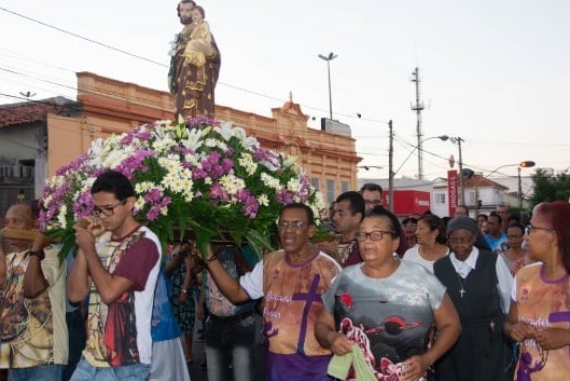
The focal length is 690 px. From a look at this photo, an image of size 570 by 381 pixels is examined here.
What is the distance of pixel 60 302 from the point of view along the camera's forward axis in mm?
4812

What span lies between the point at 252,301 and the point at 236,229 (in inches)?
48.0

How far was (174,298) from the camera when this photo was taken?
345 inches

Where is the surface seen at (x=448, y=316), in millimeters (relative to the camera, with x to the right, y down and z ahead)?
(854, 658, 3557)

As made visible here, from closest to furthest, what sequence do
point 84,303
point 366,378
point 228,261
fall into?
point 366,378 → point 84,303 → point 228,261

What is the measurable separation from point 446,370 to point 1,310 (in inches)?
139

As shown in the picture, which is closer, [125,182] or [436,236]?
[125,182]

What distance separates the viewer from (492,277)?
18.7 ft

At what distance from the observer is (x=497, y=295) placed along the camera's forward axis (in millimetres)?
5689

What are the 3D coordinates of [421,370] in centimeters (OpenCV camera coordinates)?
(68, 89, 339)

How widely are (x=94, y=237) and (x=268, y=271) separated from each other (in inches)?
51.3

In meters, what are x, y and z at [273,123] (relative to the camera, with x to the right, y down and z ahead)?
(-0.54, -3.06, 31.48)

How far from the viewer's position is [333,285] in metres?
3.80

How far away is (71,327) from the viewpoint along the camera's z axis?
5705mm

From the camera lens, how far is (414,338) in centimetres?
348

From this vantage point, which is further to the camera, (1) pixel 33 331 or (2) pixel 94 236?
(1) pixel 33 331

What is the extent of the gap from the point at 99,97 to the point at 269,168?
18.9 meters

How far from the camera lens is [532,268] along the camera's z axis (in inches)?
151

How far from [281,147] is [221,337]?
1016 inches

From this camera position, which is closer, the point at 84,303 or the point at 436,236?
the point at 84,303

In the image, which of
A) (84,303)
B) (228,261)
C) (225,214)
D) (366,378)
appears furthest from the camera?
(228,261)

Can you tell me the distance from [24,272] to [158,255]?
1414mm

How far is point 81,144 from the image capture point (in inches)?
859
